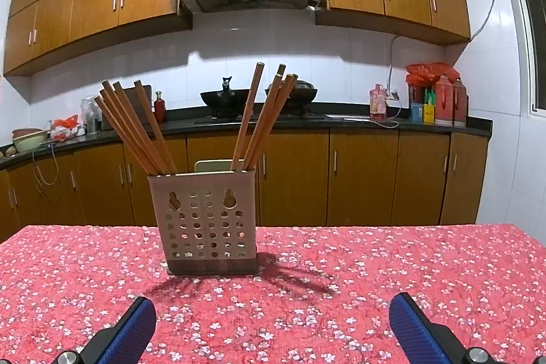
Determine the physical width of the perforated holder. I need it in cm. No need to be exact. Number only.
13
